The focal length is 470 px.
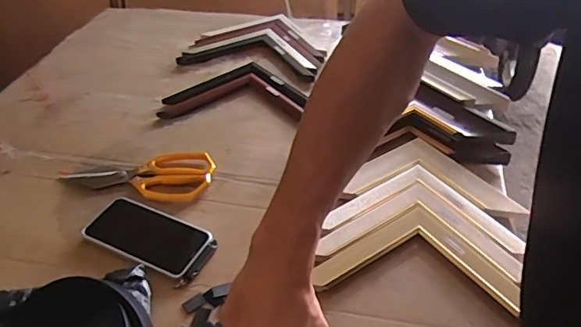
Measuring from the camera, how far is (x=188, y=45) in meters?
1.02

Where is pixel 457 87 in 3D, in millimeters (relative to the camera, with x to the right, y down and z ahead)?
(263, -120, 738)

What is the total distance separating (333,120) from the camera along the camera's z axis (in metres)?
0.36

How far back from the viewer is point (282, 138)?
30.32 inches

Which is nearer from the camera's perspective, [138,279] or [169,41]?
[138,279]

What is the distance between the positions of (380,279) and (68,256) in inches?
15.55

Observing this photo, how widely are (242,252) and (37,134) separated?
451 mm

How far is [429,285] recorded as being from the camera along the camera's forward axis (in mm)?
556

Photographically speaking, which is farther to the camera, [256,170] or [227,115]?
[227,115]

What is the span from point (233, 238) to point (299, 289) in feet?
0.86

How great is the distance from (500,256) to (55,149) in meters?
0.69

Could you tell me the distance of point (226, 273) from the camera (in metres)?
0.57

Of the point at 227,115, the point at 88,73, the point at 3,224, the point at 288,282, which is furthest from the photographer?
the point at 88,73

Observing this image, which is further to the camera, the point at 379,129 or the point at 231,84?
the point at 231,84

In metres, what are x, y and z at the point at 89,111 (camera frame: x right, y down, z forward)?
(-0.369, -0.095, 0.858)

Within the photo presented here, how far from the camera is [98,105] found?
34.46 inches

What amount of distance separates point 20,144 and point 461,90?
2.371ft

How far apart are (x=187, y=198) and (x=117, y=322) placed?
0.22 metres

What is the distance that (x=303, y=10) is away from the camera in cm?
200.7

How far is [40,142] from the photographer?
783 millimetres

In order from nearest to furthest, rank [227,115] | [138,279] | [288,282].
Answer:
[288,282] → [138,279] → [227,115]

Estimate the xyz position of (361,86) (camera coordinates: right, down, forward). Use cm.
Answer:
(5.5, -6.0, 36.5)

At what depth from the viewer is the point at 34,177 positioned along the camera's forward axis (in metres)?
0.71
